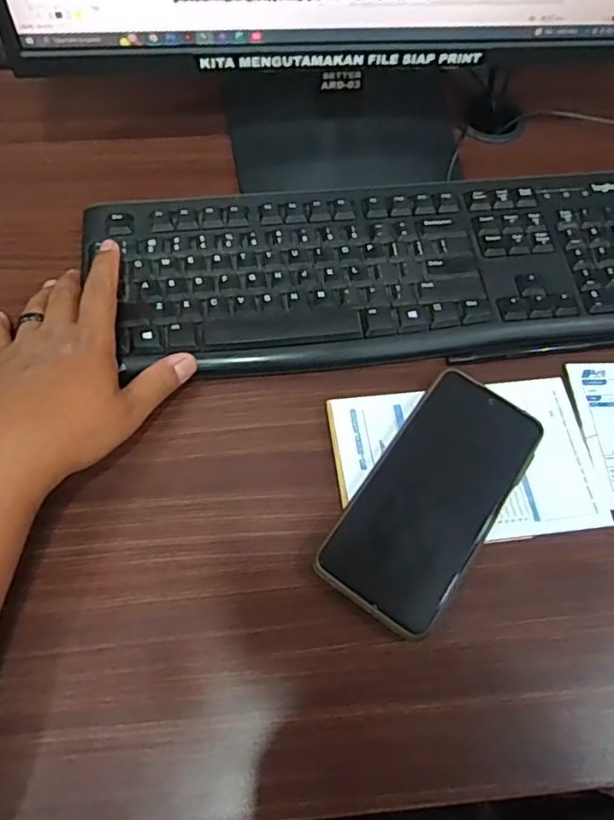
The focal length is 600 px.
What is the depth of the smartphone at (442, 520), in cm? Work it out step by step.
Edges: (499, 394), (365, 611)
Physical size across the view ≈ 15.8 cm
Size in the image = √((499 − 365)² + (611 − 394)²) = 255 px
Depth = focal length × physical size / size in the image = 600 × 15.8 / 255 = 37.2 cm
